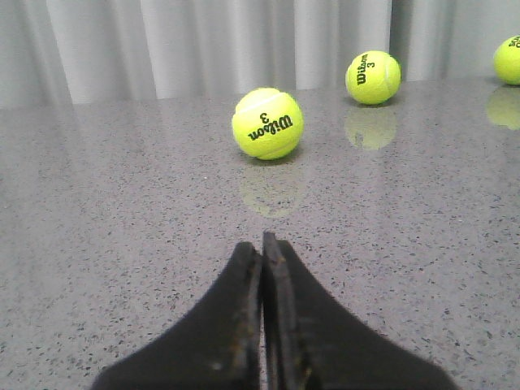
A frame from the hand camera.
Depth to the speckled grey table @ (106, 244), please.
271 mm
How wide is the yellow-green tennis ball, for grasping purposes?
66 mm
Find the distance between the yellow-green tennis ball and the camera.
346 mm
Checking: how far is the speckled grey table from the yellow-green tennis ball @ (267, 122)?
163 mm
